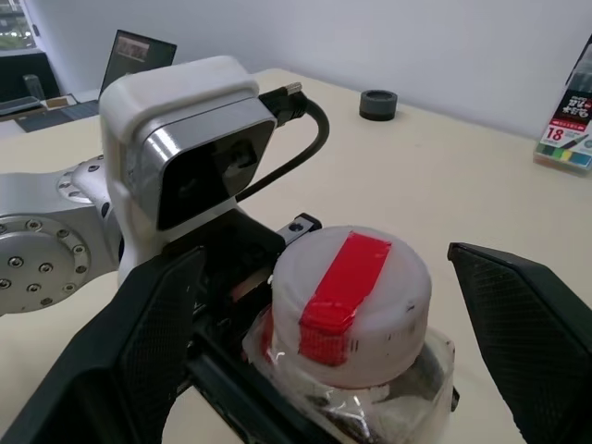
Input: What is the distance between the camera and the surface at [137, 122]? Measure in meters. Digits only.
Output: 0.095
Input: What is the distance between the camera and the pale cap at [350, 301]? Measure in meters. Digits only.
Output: 0.086
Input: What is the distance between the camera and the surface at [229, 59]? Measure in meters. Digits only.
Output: 0.116
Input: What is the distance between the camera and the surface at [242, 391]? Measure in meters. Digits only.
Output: 0.107
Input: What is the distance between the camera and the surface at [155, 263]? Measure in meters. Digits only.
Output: 0.081
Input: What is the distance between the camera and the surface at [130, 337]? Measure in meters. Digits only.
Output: 0.061
